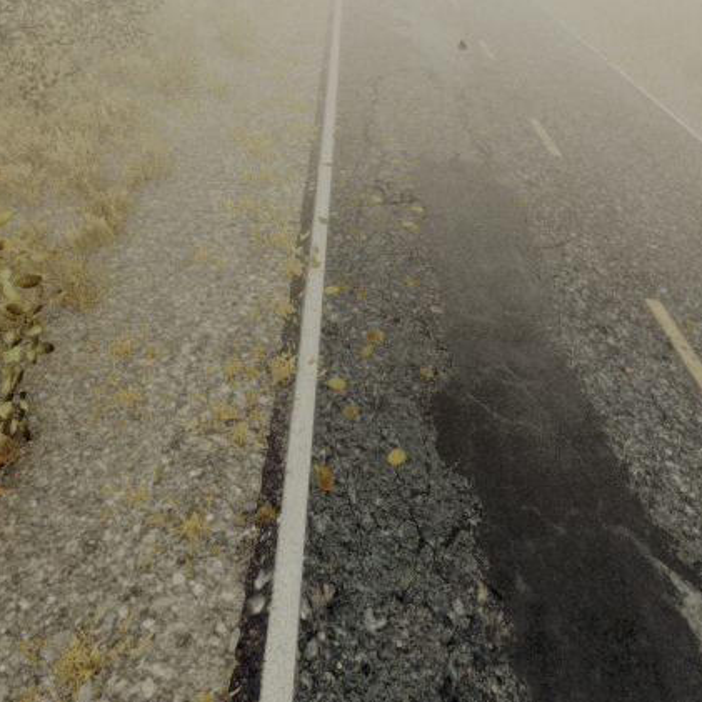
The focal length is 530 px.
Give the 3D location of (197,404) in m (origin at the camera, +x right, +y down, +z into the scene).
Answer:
(-1.24, 0.41, 4.36)

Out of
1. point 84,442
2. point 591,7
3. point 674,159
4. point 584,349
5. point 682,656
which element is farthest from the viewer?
point 591,7

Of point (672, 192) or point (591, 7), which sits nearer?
point (672, 192)

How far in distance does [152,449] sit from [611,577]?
323cm

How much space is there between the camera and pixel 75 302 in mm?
4722

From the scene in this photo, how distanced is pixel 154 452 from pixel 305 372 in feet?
4.34

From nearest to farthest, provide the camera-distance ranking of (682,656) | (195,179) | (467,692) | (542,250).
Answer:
1. (467,692)
2. (682,656)
3. (542,250)
4. (195,179)

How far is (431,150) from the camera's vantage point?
7.79 m

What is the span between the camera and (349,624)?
10.8 feet

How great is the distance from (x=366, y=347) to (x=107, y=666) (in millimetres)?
2826

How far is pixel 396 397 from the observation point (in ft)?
14.6

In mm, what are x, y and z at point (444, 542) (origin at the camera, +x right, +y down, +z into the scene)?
(603, 1224, 3672)

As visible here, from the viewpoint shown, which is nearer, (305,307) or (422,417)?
(422,417)

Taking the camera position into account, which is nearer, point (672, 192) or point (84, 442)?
point (84, 442)

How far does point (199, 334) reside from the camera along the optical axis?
4.88m

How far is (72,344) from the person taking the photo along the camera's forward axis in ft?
15.0

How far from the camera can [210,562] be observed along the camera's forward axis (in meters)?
3.54

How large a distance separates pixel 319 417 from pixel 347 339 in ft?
2.96

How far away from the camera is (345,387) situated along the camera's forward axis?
4.48m

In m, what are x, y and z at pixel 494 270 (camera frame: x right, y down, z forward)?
(1.57, -0.90, 5.82)

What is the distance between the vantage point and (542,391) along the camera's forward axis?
468 centimetres

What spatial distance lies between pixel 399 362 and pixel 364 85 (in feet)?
22.8

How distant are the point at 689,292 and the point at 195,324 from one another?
5380 mm
